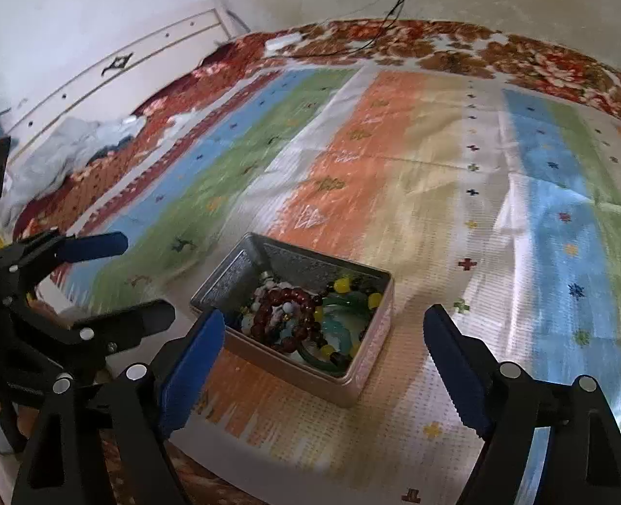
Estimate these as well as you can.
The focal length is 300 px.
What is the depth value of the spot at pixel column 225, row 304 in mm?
267 millimeters.
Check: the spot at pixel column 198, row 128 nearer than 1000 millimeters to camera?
Yep.
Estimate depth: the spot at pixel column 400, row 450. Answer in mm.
179 millimeters.
